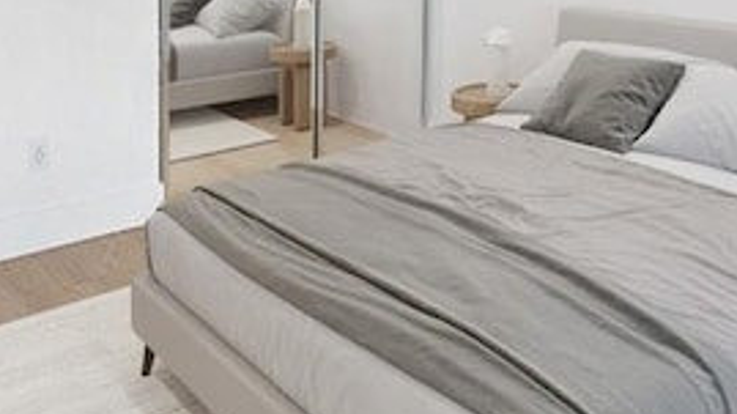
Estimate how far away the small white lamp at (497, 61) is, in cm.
419.1
